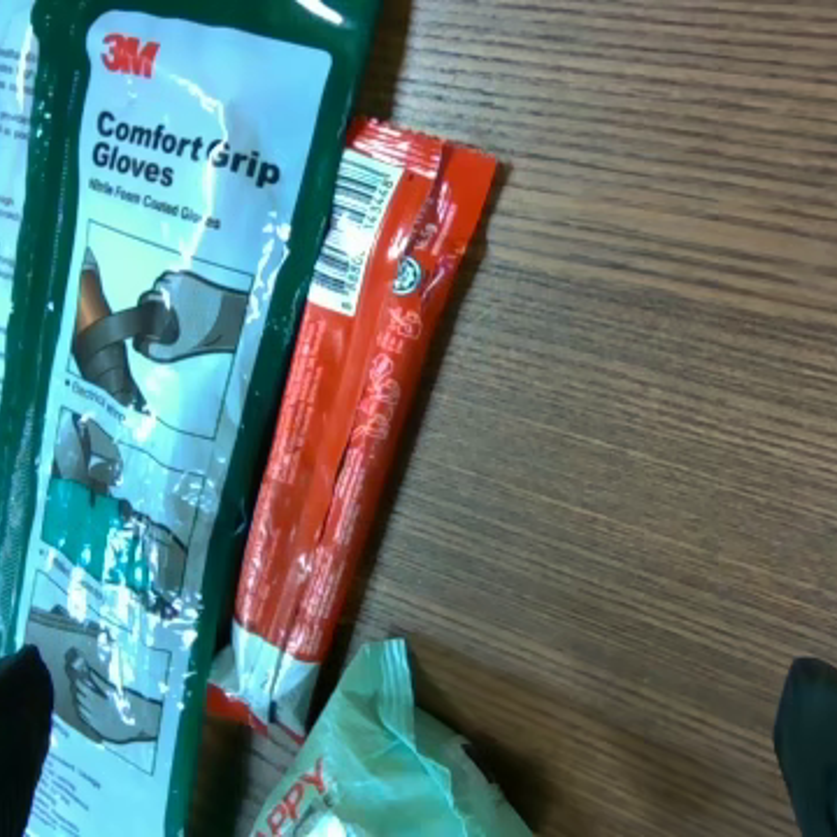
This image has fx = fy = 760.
Is the red snack packet seen at x=412, y=177 higher or lower than the gripper's aim point in the wrist camera, and by what distance in inches? Use signs: + is up.
Answer:
2.0
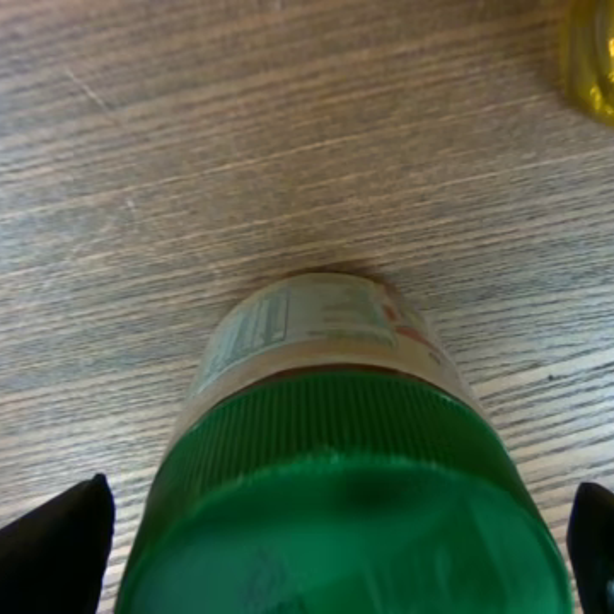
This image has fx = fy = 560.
Is the green-lidded jar seen at x=340, y=502 higher or lower than the gripper's aim point in the wrist camera, and by what distance in inches? Count up as positive.
Answer:
0.7
